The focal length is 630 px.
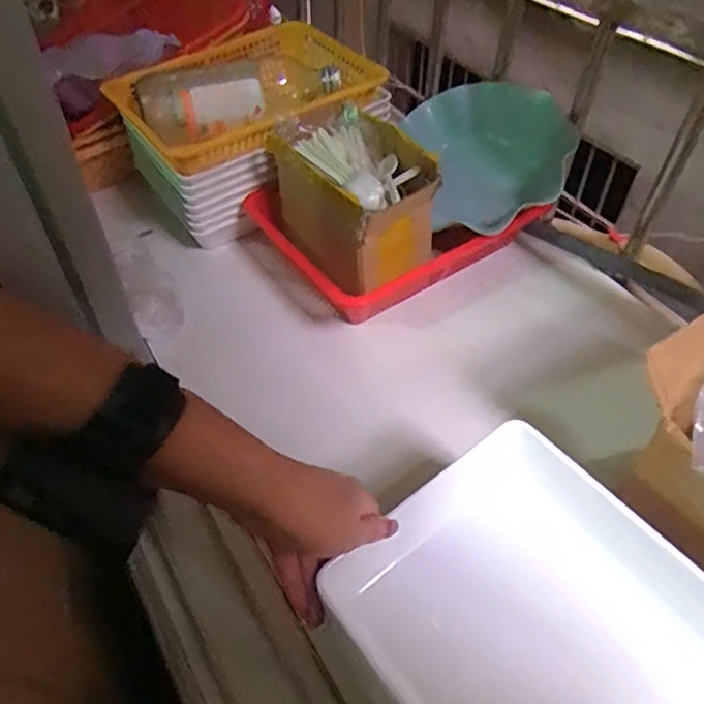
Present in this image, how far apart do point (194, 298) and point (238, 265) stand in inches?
2.83

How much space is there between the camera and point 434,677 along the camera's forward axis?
1.483ft

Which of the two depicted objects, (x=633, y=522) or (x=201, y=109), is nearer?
(x=633, y=522)

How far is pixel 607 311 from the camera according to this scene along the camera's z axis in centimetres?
71.0

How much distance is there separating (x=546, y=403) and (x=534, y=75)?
1.234 ft

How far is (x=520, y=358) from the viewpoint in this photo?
66.4 cm

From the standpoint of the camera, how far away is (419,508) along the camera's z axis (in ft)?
1.50

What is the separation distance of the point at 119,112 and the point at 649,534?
74.0 cm

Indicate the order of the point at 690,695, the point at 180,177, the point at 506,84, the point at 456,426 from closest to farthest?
the point at 690,695
the point at 456,426
the point at 180,177
the point at 506,84

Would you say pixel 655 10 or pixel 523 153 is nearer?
pixel 655 10

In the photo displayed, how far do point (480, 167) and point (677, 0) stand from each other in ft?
0.85

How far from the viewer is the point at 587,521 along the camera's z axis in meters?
0.47

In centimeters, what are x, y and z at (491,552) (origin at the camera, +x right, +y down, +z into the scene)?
(10.0, 14.4, 46.9)

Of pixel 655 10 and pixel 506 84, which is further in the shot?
pixel 506 84

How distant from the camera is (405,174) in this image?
651mm

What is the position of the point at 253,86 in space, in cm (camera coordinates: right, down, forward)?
(-11.9, -32.1, 73.9)

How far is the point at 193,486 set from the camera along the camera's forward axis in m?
0.33

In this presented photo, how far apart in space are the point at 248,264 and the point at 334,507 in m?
0.46

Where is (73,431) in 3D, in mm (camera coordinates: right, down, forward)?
(-133, 38, 293)

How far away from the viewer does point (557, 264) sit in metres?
0.75

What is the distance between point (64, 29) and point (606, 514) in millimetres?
972

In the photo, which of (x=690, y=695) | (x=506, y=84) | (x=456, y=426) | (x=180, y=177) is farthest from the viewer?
(x=506, y=84)

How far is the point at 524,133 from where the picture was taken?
0.75m
